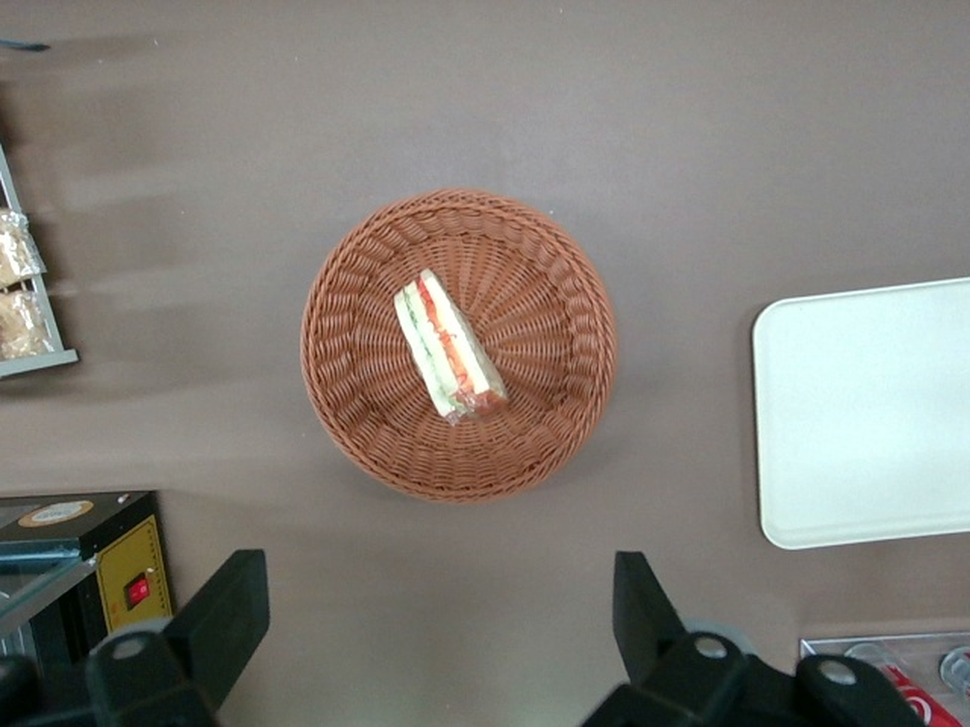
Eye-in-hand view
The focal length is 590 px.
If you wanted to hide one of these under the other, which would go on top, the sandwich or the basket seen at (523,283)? The basket
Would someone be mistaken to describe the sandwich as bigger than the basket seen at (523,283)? Yes
